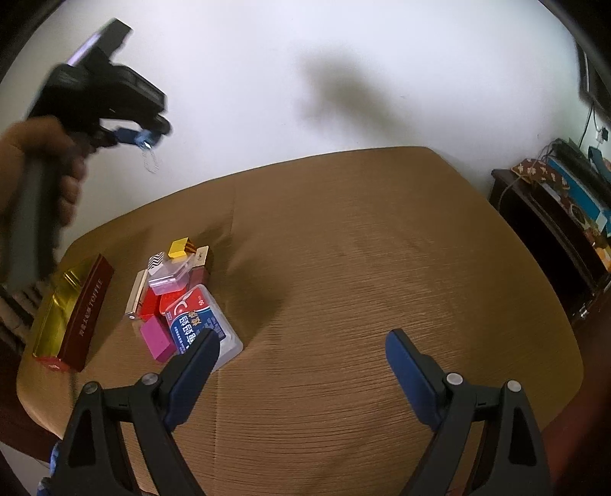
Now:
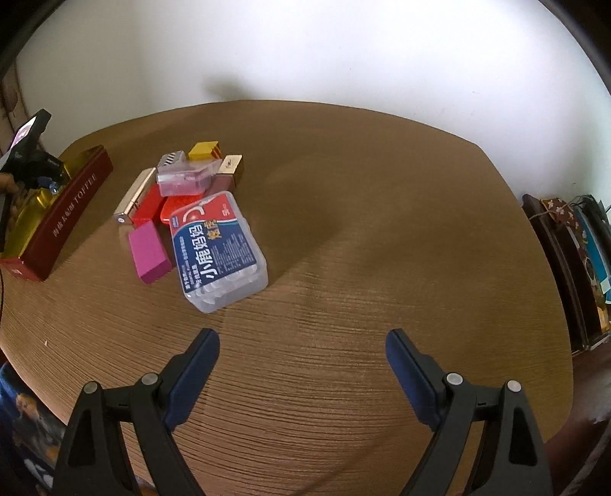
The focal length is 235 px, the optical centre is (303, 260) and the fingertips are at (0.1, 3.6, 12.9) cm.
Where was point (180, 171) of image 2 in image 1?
[165, 273]
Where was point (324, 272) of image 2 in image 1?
[285, 329]
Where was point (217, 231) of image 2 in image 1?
[197, 318]
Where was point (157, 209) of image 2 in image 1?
[156, 305]
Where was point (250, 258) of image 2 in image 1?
[222, 334]
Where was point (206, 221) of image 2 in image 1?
[189, 312]
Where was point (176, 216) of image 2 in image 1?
[169, 311]
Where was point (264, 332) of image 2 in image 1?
[247, 383]
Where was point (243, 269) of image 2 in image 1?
[222, 340]
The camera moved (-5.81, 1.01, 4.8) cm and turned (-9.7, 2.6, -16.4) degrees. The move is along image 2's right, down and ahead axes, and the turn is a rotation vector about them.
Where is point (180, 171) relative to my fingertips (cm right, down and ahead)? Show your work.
In image 1: (165, 273)
Lens distortion: too large to triangulate
Depth by eye ≈ 20.8 cm
Right of the camera ≈ -12.8 cm
Down from the camera ≈ -9.3 cm
From the fingertips = (right, down, depth) - fingertips = (-12.8, -9.3, 20.8) - (0.1, 3.6, 12.9) = (-12.9, -12.9, 7.9) cm
Between the fingers? no
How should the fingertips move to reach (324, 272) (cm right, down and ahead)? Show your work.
In image 1: (285, 329)
Lens distortion: small
Without the rotation = (285, 329) rotated by (9.7, -2.6, 16.4) degrees = (262, 279)
Parallax in x = 262 - 324 = -62 px
Pixels from centre = 262 - 303 = -41 px
Depth = (focal length × move right - pixels from centre × move ahead) / parallax = (235 × (-5.81) - (-41) × 4.8) / (-62) = (-1365.35 - (-196.8)) / (-62) = -1168.55 / (-62) = 18.8 cm
Right of the camera = (x - centre x) × depth / focal length = (324 - 303) × 18.8 / 235 = 1.7 cm
Down from the camera = (y - centre y) × depth / focal length = (272 - 260) × 18.8 / 235 = 1.0 cm
From the fingertips = (right, down, depth) - fingertips = (1.7, 1.0, 18.8) - (0.1, 3.6, 12.9) = (1.6, -2.6, 5.9) cm
Between the fingers? no
